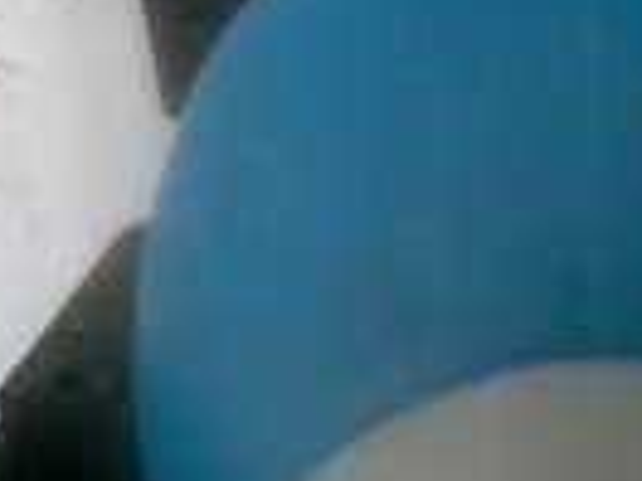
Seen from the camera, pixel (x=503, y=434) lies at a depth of 6.6 centimetres.
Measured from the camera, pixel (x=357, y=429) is 7.8 centimetres away.
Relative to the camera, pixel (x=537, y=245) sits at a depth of 7.6 centimetres.
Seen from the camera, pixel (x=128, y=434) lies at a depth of 9.3 centimetres.
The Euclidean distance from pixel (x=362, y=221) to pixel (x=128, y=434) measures 3.0 centimetres.
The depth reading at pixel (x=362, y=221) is 8.0 centimetres.
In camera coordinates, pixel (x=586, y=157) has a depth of 7.7 centimetres.
